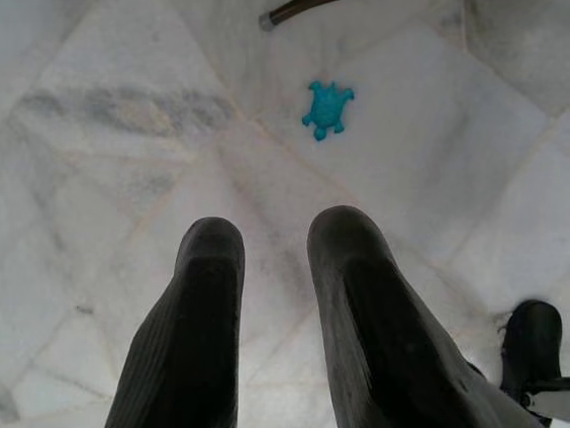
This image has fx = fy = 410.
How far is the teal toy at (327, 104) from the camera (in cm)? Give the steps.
Actual size ≈ 9.3 cm
Edges: (316, 138), (335, 83)
Size in the image = sqrt((335 - 316)^2 + (138 - 83)^2) = 58 px
Distance = focal length * actual size / size in the image = 410 * 9.3 / 58 = 65.7 cm
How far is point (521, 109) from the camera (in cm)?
63.3
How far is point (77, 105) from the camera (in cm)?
73.1
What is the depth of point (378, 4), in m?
0.665
